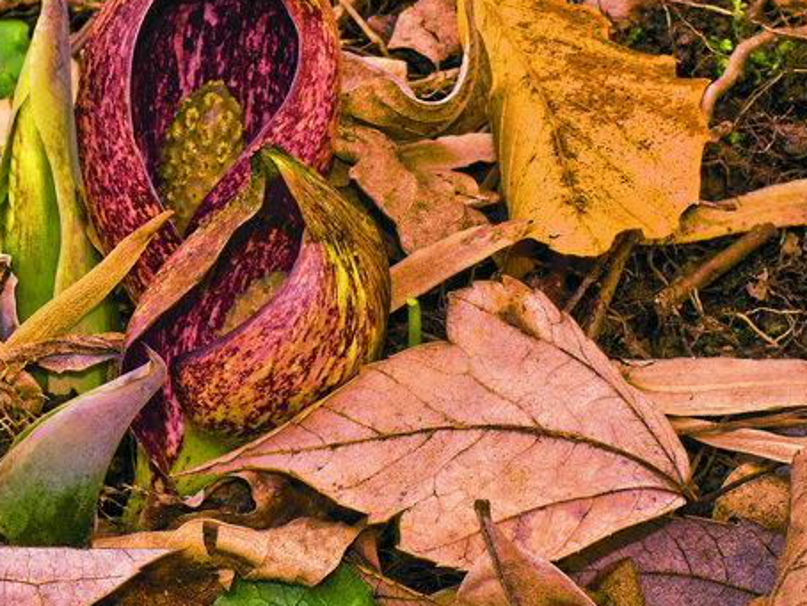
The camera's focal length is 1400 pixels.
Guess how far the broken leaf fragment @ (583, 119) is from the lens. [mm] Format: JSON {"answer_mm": 342}
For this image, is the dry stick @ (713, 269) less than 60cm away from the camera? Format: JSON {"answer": true}
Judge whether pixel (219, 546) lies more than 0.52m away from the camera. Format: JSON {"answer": false}
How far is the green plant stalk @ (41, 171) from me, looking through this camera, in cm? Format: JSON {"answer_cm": 32.4}
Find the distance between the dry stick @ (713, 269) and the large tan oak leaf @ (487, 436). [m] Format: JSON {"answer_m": 0.087}
